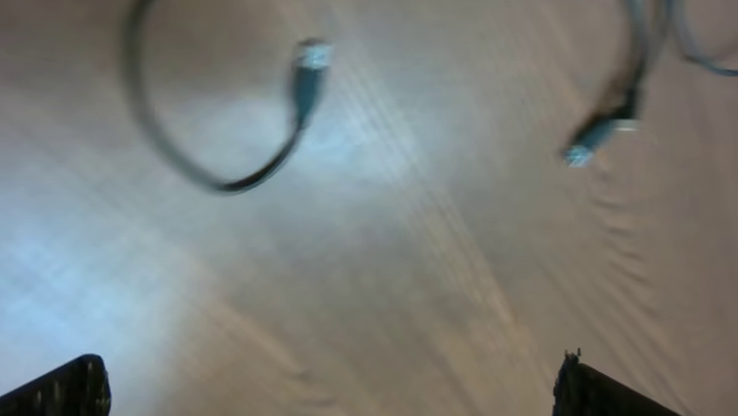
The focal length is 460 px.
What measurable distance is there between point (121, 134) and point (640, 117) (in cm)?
36.1

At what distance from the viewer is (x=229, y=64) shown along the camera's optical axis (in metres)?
0.257

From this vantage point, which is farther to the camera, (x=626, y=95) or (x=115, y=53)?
(x=626, y=95)

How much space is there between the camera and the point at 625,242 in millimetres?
404

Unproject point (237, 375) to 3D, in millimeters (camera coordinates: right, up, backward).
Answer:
(-99, -126, -337)

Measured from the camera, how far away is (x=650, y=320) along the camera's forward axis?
0.454 metres

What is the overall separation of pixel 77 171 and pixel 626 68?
367 mm

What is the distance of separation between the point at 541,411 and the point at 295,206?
1.099 ft

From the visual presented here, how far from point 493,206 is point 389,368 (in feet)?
0.510

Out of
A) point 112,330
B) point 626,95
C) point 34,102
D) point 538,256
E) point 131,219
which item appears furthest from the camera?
point 538,256

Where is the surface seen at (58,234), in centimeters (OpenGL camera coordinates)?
(-18.5, -1.6, -26.1)

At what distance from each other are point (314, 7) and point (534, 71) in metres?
0.154

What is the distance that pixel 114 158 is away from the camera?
10.09 inches

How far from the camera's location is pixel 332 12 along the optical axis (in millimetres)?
265

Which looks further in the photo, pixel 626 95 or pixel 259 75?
pixel 626 95

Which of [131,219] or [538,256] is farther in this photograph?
[538,256]

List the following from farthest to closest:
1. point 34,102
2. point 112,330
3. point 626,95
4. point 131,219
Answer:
point 626,95, point 112,330, point 131,219, point 34,102

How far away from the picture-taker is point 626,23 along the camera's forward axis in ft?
1.071

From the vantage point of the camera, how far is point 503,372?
1.381ft

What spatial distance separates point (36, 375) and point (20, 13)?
225mm

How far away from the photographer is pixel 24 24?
22.1 cm

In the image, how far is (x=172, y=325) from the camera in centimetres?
30.6

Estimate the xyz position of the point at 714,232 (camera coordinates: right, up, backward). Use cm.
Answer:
(31.1, -2.2, -43.4)
